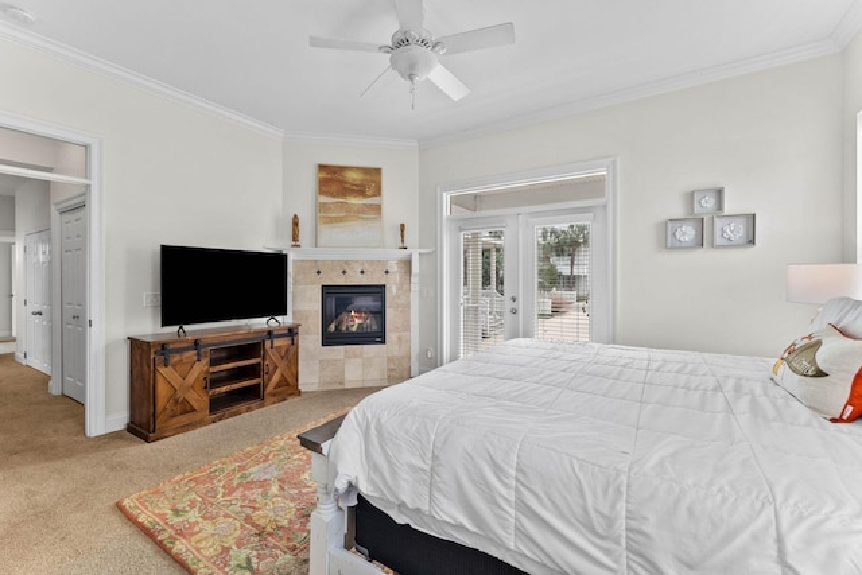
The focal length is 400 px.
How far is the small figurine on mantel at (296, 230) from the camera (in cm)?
452.0
